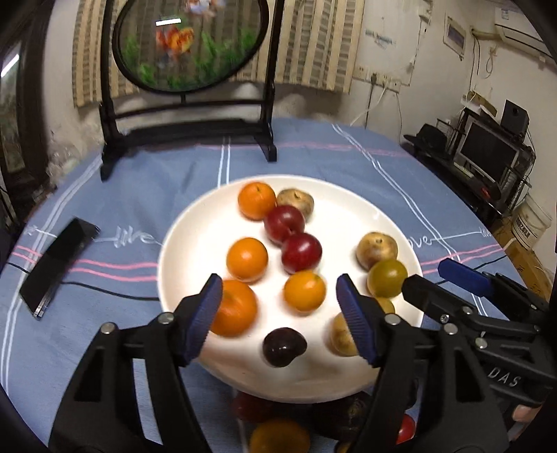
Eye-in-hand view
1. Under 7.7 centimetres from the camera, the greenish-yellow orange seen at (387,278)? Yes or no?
No
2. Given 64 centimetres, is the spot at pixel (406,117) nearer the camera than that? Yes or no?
No
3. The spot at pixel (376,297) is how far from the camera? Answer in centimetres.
17.5 centimetres
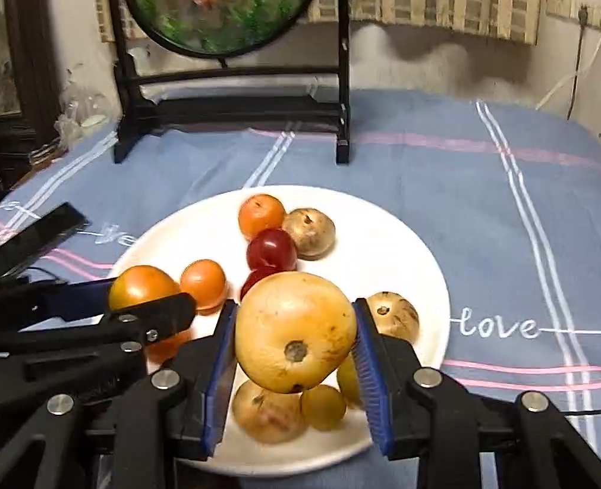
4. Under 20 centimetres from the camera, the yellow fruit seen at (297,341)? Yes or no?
Yes
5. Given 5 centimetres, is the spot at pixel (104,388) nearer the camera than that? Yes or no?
No
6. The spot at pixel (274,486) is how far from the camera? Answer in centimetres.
17.7 centimetres
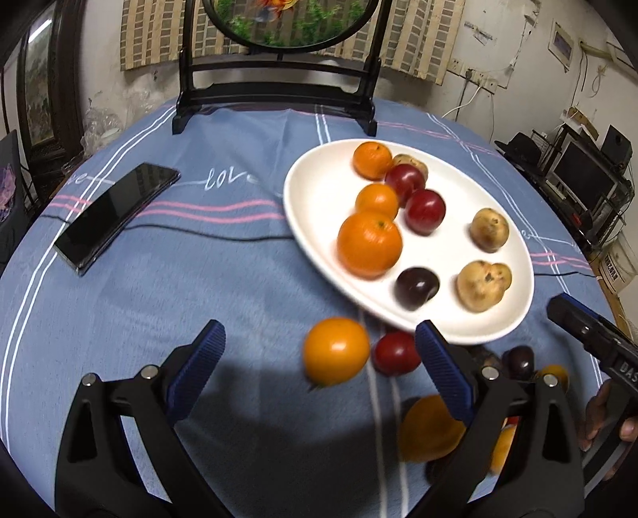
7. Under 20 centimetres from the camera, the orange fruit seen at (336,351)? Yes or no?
Yes
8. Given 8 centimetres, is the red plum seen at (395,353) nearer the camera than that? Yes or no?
No
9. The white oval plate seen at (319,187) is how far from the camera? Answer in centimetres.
22.7 centimetres
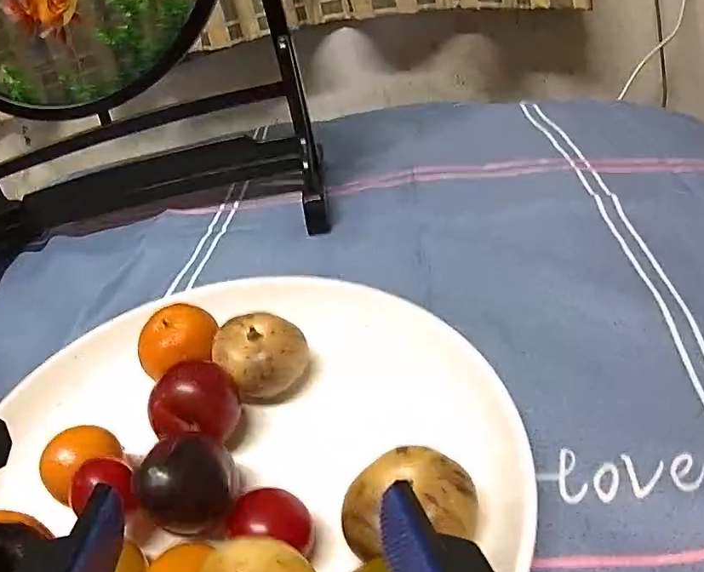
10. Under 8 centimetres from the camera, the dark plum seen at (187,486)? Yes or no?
No
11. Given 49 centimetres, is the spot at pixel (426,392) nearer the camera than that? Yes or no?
Yes
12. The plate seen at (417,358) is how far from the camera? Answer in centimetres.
22.8 centimetres
